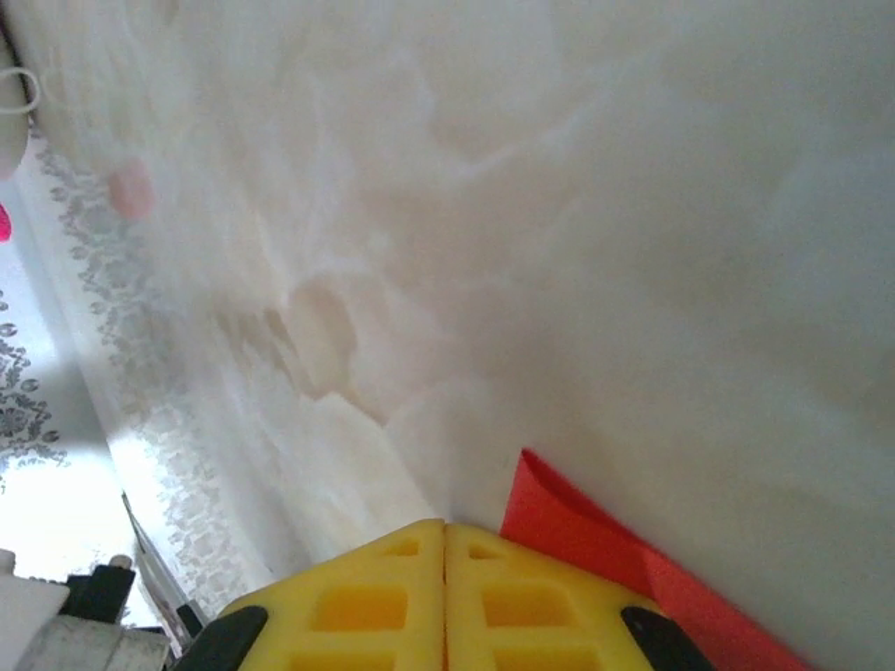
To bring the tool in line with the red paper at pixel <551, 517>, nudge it right.
